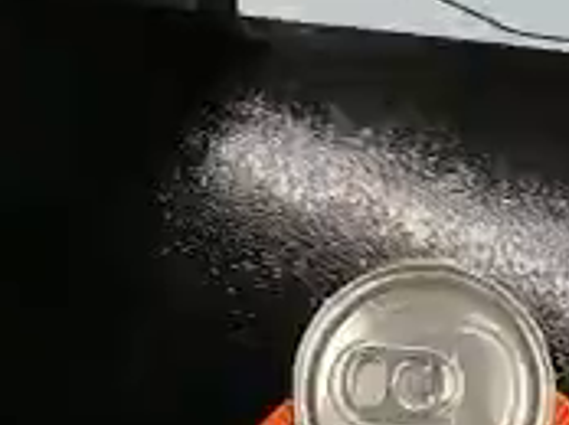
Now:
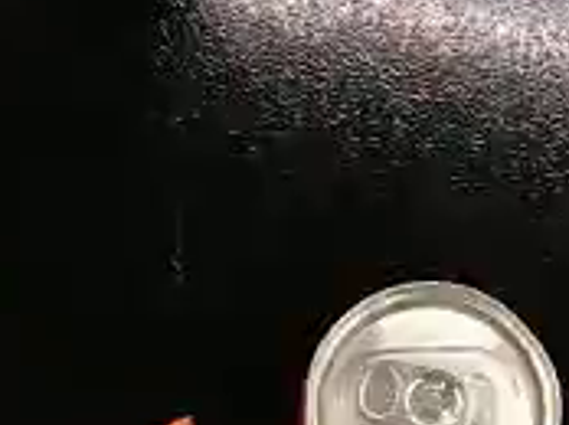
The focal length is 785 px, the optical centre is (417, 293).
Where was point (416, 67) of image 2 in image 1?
[390, 248]
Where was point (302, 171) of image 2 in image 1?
[269, 317]
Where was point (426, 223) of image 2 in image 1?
hidden
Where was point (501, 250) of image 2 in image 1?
hidden
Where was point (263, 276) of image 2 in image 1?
[210, 404]
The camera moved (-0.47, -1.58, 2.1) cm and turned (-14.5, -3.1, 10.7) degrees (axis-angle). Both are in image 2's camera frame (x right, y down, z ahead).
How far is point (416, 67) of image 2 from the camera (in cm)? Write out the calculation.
In image 1: (390, 248)
Lens distortion: small
With the camera's turn undone = (390, 248) rotated by (14.5, 3.1, -10.7) degrees = (405, 45)
Shift in y = 45 - 67 = -22 px
Pixels from centre = 45 - 293 = -248 px
Depth = (focal length * move down - pixels from centre * move ahead) / shift = (785 * (-1.58) - (-248) * 2.1) / (-22) = (-1240.3 - (-520.8)) / (-22) = -719.5 / (-22) = 32.7 cm
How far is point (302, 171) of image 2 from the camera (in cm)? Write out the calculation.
In image 1: (269, 317)
Lens distortion: small
With the camera's turn undone = (269, 317) rotated by (14.5, 3.1, -10.7) degrees = (298, 141)
Shift in y = 141 - 171 = -30 px
Pixels from centre = 141 - 293 = -152 px
Depth = (focal length * move down - pixels from centre * move ahead) / shift = (785 * (-1.58) - (-152) * 2.1) / (-30) = (-1240.3 - (-319.2)) / (-30) = -921.1 / (-30) = 30.7 cm
